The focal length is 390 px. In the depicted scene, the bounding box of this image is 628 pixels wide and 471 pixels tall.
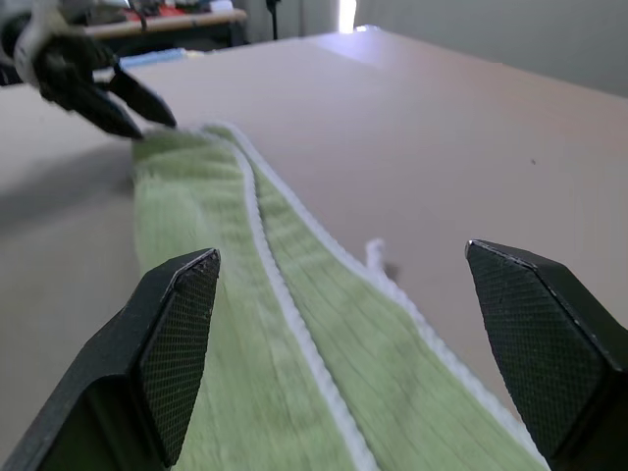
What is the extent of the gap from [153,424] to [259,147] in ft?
1.23

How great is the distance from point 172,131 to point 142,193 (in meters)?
0.10

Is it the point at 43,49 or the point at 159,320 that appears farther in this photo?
the point at 43,49

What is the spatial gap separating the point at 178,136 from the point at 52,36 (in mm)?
128

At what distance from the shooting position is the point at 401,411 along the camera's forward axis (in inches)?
6.89

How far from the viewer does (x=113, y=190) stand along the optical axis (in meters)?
0.36

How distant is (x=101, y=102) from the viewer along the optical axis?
33.9 cm

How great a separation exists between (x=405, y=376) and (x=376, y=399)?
2.0cm

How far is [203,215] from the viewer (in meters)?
0.30

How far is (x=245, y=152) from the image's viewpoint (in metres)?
0.38

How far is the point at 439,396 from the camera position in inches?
7.04

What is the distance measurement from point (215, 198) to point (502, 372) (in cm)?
26.9

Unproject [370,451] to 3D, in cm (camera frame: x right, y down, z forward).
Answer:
(2.6, 9.0, 16.0)

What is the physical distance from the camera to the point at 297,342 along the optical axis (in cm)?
20.5

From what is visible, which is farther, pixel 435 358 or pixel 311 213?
pixel 311 213

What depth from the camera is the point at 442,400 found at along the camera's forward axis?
0.18 meters

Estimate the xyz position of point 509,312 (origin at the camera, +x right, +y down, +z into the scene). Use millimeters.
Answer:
(42, 16, 81)

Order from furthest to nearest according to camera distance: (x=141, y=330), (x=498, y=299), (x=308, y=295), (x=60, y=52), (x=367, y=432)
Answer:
(x=60, y=52), (x=308, y=295), (x=367, y=432), (x=498, y=299), (x=141, y=330)

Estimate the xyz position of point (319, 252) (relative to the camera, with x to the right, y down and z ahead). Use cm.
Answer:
(0.7, 1.2, 26.2)

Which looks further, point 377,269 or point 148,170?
point 148,170

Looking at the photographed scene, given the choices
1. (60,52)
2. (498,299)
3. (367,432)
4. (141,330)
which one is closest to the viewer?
(141,330)

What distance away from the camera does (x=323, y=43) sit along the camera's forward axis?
764 millimetres

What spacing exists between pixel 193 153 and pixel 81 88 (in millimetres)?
106
